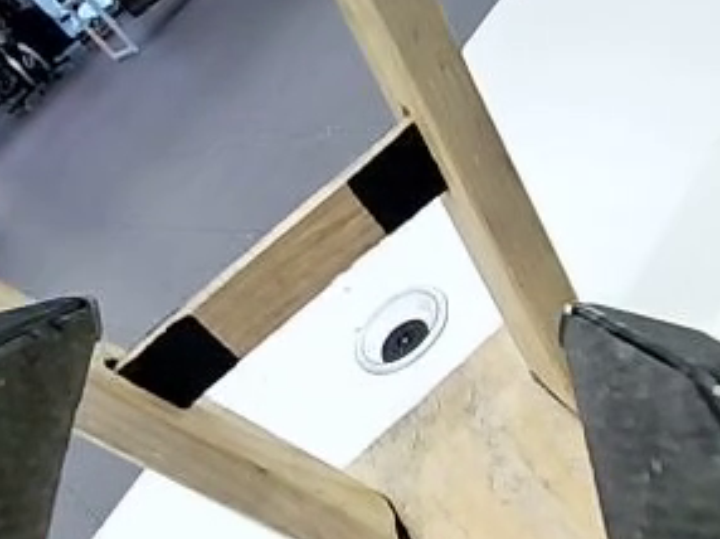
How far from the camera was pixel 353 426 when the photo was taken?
1.219 feet

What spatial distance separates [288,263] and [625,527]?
0.136 m

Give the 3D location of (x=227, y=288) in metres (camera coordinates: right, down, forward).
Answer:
(-0.036, 0.005, 0.206)

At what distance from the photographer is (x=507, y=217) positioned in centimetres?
20.7

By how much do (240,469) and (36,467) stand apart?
0.156 m

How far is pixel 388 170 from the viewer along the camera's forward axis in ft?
0.658

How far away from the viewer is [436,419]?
0.334m

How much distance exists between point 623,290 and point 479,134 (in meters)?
0.159

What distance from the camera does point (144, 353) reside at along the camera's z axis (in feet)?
0.688

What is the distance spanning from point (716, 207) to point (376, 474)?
0.184 m

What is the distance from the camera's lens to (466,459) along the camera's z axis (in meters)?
0.305

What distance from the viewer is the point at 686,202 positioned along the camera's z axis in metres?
0.337

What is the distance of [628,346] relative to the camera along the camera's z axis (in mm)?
80

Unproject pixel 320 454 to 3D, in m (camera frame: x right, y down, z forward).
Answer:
(-0.019, 0.091, 0.372)

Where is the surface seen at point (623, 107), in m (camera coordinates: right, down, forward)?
(0.141, -0.087, 0.413)

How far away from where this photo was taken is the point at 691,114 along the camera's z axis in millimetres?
375

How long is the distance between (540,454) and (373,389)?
0.379 ft
